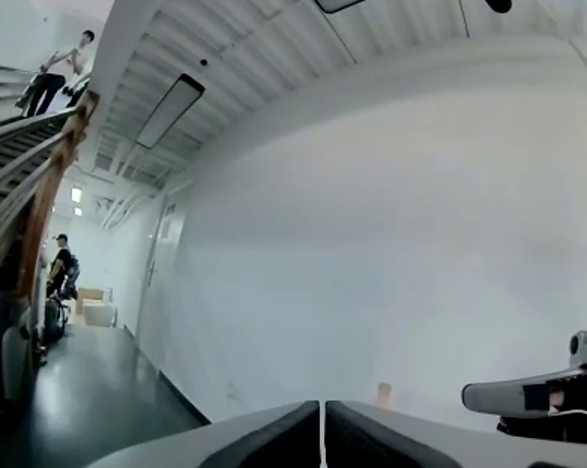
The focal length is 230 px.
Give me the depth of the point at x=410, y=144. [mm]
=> 914 mm
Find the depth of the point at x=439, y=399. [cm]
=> 49.7 cm
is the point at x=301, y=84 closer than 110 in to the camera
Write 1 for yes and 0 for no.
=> 1
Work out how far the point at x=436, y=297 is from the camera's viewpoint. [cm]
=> 64.0 cm
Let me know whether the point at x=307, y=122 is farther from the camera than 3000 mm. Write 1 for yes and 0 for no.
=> 0
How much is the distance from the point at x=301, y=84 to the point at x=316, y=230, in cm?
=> 129.5 cm
